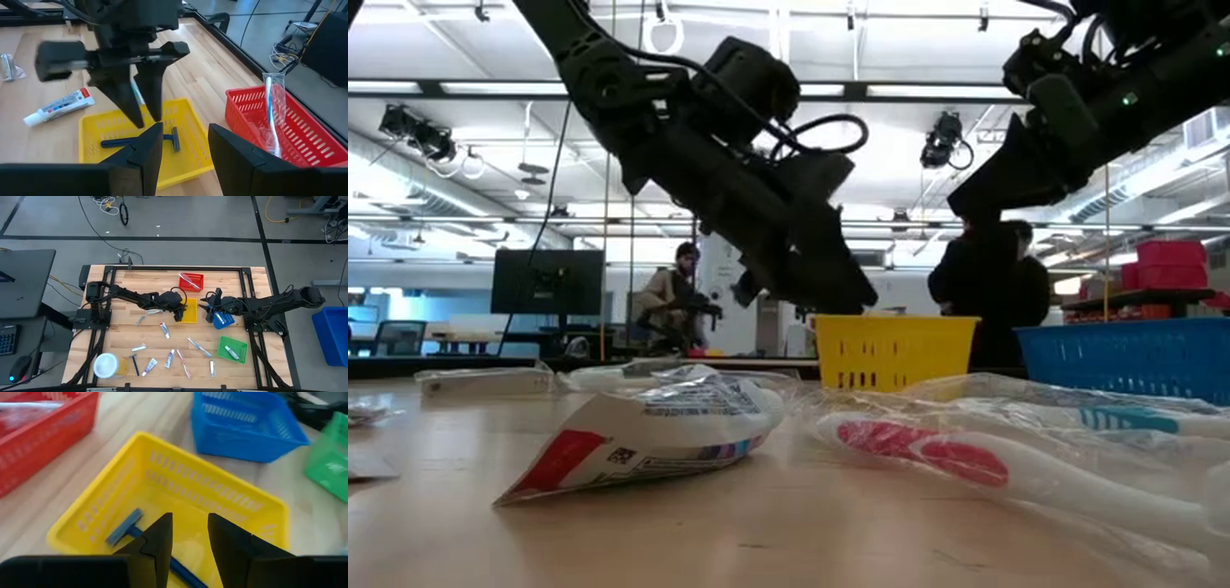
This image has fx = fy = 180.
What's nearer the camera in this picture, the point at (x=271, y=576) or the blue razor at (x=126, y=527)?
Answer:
The point at (x=271, y=576)
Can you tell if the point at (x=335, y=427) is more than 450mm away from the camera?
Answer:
No
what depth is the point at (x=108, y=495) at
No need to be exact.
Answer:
Approx. 144mm
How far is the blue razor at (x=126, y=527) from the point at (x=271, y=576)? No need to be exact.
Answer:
Approx. 125mm
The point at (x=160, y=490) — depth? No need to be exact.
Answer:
Approx. 194mm
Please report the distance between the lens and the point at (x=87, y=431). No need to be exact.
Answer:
Approx. 205mm
